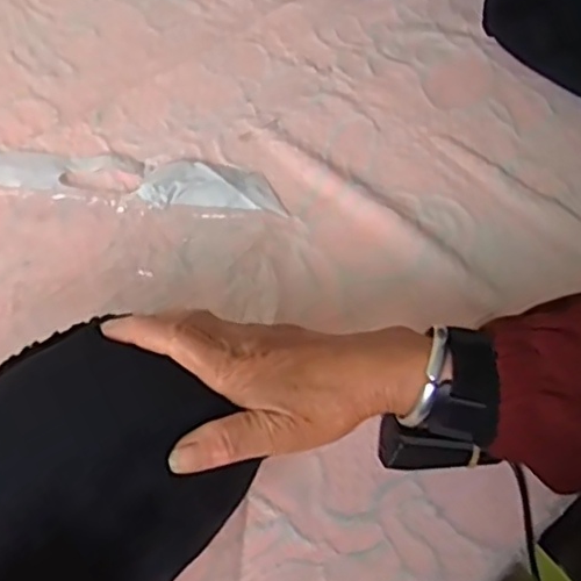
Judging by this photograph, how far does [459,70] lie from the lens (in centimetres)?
66.3

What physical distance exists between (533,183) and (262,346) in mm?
302

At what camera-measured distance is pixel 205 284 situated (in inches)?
20.67

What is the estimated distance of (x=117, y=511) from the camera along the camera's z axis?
1.174ft

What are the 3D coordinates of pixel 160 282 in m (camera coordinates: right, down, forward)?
(-0.092, -0.007, 0.524)

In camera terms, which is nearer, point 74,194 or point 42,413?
point 42,413

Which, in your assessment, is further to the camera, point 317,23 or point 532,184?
point 317,23

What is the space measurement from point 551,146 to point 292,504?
0.367 m

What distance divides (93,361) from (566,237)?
0.359m

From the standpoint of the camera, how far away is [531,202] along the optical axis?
0.571 meters

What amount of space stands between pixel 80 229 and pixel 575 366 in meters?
0.358

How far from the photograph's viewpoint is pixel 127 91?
64.0 cm

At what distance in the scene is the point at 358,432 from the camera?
0.464 metres

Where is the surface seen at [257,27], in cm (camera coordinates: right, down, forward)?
(-3.2, -25.9, 69.7)

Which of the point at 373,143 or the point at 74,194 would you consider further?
the point at 373,143

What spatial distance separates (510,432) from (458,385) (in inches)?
1.38

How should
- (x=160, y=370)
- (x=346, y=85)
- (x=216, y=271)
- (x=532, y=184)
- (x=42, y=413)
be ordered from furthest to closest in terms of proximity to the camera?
(x=346, y=85)
(x=532, y=184)
(x=216, y=271)
(x=160, y=370)
(x=42, y=413)

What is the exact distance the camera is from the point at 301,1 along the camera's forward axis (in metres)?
0.719

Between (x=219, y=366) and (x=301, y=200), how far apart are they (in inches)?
8.32

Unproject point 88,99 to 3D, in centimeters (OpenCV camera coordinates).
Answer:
(-17.7, -16.9, 63.3)

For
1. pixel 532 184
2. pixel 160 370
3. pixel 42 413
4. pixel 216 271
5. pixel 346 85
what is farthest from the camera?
pixel 346 85

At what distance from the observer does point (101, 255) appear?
0.533m

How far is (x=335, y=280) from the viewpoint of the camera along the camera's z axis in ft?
1.747
